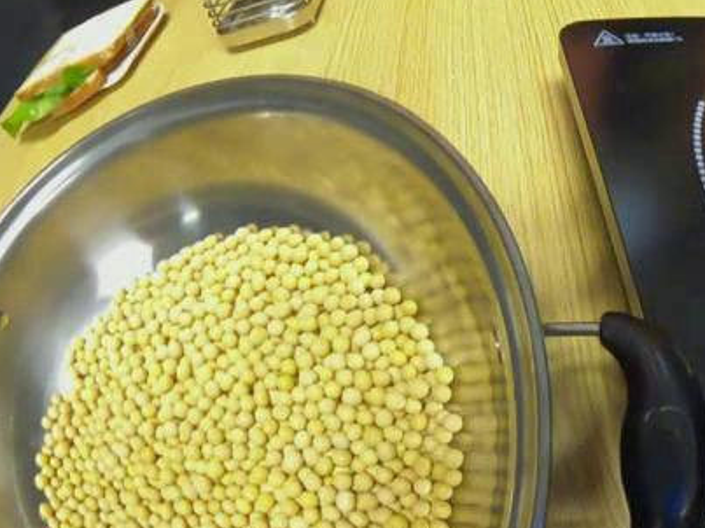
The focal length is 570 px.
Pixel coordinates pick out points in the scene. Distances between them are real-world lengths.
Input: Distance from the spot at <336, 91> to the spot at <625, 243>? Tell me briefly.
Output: Close to 12.5 cm.
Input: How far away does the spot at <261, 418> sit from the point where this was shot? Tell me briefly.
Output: About 20.6 cm from the camera.
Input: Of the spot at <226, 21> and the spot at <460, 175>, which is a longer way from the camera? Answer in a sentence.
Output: The farther one is the spot at <226, 21>.
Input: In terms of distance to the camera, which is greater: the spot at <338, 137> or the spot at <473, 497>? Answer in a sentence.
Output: The spot at <338, 137> is more distant.
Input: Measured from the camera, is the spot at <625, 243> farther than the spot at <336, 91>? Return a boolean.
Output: False
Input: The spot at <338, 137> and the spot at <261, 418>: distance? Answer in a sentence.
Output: It's about 12.0 cm.
